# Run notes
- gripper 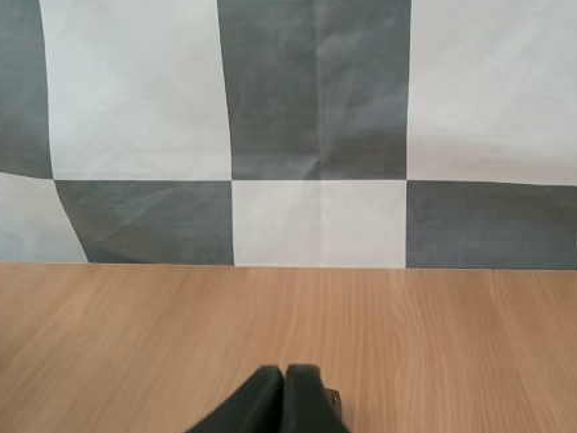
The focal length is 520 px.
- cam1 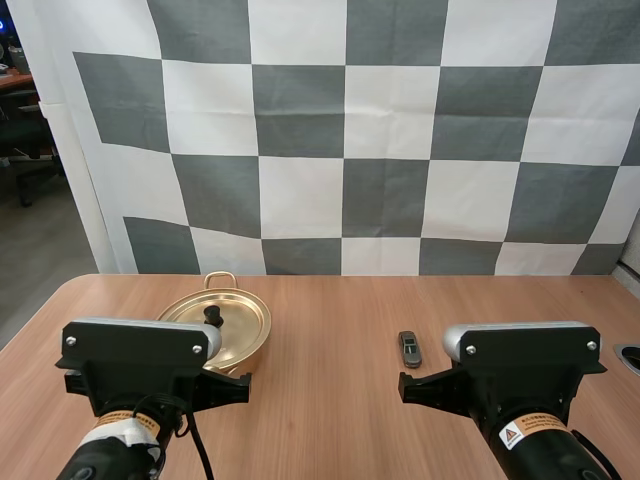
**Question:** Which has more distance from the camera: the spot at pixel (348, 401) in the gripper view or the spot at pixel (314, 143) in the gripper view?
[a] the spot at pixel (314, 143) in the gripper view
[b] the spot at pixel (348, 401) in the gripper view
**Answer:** [a]

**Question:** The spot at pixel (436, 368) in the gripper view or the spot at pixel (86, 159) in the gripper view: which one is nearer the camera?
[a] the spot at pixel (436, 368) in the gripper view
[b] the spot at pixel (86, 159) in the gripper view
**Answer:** [a]

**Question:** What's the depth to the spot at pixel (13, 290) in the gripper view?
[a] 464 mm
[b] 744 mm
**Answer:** [a]

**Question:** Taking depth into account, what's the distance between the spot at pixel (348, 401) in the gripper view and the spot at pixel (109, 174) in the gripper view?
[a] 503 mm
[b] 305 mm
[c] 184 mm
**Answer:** [b]

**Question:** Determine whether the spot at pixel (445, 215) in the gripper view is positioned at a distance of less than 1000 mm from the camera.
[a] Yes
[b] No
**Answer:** [a]

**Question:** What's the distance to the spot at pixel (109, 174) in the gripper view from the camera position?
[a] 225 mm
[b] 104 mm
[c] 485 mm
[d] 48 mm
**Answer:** [c]

